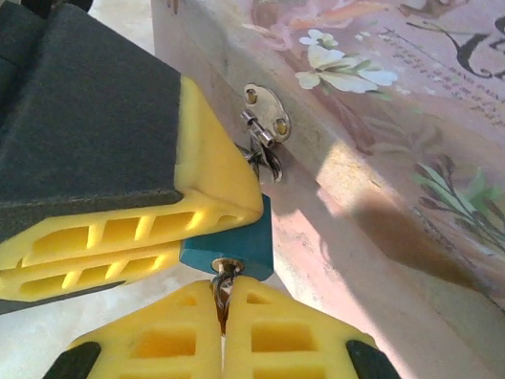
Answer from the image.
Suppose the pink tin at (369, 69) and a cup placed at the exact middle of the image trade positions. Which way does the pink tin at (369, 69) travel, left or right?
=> left
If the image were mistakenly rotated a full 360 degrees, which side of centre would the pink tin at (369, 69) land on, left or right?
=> right
